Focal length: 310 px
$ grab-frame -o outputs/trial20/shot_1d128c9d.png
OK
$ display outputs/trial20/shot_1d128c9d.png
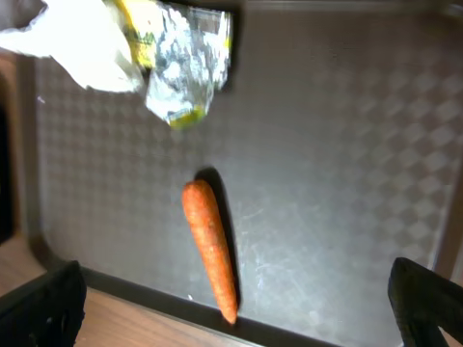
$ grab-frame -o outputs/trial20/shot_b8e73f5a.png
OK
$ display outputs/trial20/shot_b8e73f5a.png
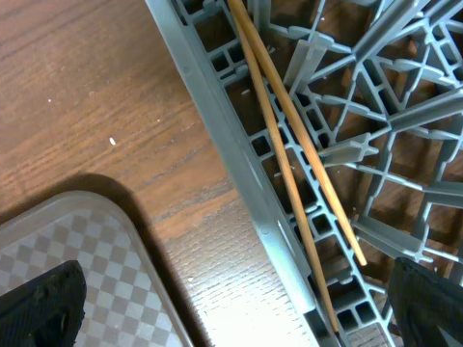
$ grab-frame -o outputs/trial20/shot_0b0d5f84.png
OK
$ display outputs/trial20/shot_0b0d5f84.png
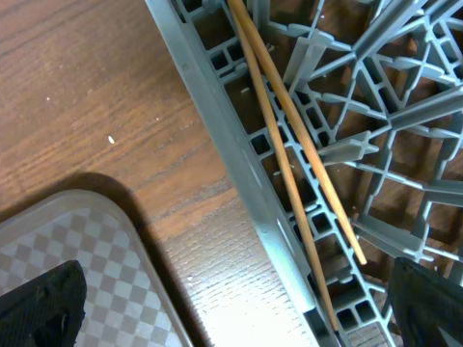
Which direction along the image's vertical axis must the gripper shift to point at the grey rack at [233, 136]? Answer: up
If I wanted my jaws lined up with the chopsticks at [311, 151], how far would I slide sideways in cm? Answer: right by 5.2
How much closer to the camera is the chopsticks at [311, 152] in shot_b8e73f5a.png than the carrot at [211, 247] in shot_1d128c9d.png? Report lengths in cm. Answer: 6.1
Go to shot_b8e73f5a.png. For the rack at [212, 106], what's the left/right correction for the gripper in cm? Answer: left by 0.8
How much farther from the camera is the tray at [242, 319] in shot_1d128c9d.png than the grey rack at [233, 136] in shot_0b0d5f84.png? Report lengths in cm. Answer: 15.6
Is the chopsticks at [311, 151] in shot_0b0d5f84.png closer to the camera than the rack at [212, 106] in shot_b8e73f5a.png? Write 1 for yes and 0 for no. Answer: 0
